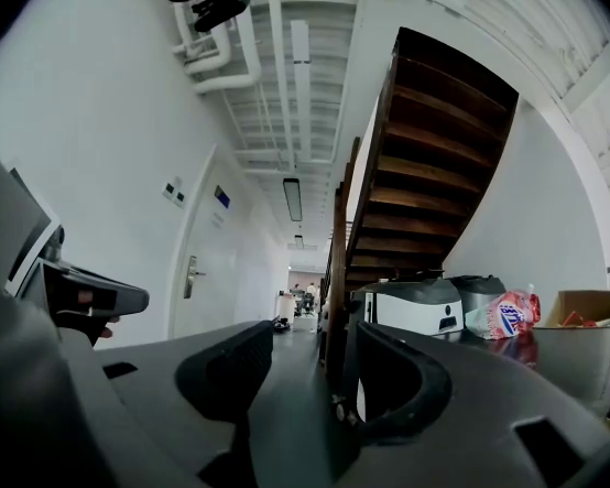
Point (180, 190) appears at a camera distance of 1.06 m.
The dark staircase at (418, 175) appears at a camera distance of 1.24 m.
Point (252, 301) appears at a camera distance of 2.92 m.
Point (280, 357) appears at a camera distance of 2.23 m.
